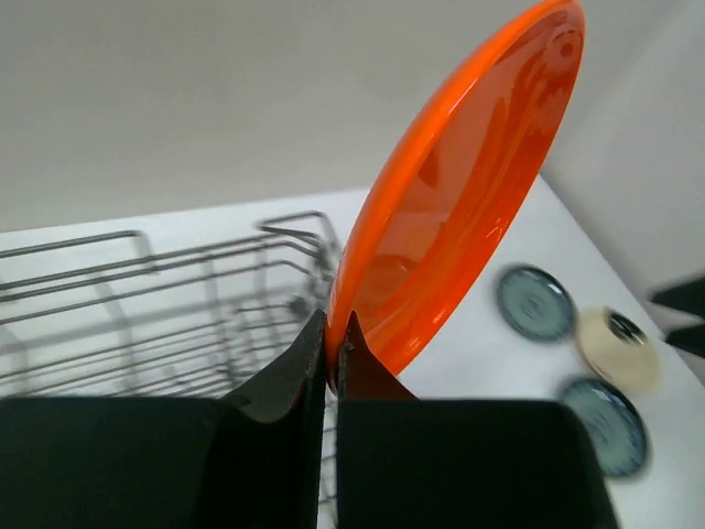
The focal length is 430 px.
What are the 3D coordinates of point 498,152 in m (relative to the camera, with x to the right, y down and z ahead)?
(0.064, -0.051, 0.188)

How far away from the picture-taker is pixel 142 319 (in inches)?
22.13

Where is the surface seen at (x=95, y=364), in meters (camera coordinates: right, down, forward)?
(-0.309, 0.115, 0.516)

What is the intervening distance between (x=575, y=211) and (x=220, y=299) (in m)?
0.755

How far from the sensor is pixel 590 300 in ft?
2.586

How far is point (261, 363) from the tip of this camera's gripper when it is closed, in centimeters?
44.5

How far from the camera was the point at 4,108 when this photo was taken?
44.6cm

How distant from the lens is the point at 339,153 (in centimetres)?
69.4

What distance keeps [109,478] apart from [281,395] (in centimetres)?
4.9

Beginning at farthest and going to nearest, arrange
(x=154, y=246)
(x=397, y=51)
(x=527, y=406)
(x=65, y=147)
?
(x=154, y=246)
(x=397, y=51)
(x=65, y=147)
(x=527, y=406)

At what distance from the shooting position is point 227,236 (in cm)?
66.7

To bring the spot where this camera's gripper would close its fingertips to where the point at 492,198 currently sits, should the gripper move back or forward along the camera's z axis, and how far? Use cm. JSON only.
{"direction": "forward", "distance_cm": 5.8}

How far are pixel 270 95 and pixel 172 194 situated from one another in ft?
0.692

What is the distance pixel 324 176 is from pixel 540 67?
0.587 m

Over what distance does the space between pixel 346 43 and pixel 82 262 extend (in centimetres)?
45.3

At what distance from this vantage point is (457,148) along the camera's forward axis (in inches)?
6.48

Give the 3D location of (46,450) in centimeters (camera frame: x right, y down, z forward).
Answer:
(-2.3, 1.3, 3.2)

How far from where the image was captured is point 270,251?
67.2 cm

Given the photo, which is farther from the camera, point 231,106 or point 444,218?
point 231,106

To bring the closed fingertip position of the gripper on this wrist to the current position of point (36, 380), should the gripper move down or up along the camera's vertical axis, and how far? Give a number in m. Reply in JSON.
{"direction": "down", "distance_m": 0.112}

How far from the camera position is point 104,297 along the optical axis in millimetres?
566

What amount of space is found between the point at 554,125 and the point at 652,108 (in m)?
0.752

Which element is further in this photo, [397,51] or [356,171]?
[356,171]

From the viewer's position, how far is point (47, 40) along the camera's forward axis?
1.343 feet

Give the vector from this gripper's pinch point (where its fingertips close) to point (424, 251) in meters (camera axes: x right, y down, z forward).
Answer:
(0.039, -0.024, 0.049)

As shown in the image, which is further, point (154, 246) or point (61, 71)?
point (154, 246)

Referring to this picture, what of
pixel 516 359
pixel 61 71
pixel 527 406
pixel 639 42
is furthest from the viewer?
pixel 639 42
